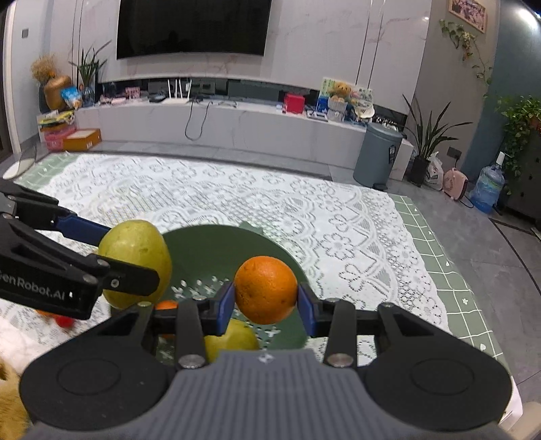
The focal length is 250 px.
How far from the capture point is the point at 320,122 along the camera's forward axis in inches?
62.25

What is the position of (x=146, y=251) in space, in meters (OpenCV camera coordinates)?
(-0.082, 0.016, 0.159)

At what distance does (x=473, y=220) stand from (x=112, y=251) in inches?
87.32

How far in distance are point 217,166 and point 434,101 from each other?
198.2cm

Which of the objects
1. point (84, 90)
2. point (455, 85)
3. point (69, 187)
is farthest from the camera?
point (84, 90)

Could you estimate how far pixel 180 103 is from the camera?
1577 millimetres

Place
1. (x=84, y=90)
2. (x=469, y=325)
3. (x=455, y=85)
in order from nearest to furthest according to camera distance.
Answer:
(x=469, y=325) < (x=455, y=85) < (x=84, y=90)

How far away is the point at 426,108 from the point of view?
62.72 inches

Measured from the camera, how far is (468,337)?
28.1 centimetres

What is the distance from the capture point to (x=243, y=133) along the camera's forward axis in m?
1.67

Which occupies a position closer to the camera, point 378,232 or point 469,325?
point 469,325

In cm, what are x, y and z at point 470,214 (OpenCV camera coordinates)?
(166.4, -10.6, 156.5)

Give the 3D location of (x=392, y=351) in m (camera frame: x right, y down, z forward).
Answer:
(0.033, 0.032, 0.055)

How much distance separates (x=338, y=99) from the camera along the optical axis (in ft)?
5.22

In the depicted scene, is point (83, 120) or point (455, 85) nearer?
point (455, 85)

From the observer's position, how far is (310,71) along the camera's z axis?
158.9 cm

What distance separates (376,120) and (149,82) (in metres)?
1.86

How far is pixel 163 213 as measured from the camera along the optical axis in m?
0.44

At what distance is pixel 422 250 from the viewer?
44.5 cm

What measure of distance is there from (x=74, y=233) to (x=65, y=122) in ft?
7.41

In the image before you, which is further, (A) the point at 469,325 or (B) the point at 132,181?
(B) the point at 132,181

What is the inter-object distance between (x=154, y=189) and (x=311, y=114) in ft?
4.84

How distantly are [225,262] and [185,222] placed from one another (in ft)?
0.47
